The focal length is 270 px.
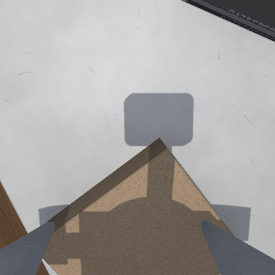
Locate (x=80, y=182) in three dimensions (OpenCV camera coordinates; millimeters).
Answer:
(-43, 34, 203)

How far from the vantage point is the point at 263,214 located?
0.215 meters

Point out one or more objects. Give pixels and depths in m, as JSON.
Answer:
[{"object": "box", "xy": [138, 237], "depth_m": 0.172}]

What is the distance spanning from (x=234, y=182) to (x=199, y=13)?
0.122 metres

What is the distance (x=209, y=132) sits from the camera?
0.201 metres

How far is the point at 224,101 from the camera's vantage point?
0.197 meters

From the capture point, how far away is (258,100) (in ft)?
0.651

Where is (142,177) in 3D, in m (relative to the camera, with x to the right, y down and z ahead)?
(0.003, 0.024, 0.165)

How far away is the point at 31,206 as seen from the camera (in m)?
0.204

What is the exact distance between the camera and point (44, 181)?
0.660 ft

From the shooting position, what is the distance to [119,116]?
19.5 cm

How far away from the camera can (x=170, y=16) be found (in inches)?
7.30
